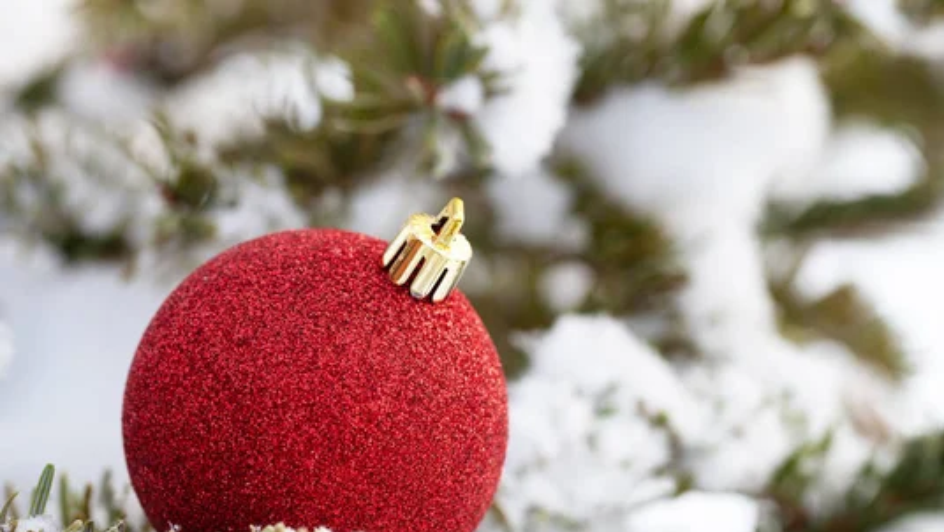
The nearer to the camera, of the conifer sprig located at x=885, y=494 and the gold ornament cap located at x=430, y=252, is the gold ornament cap.
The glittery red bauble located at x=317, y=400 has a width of 0.058 m.
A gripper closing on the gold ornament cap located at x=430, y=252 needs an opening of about 0.011 m.
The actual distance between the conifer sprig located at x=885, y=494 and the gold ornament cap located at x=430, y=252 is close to 0.127 m.
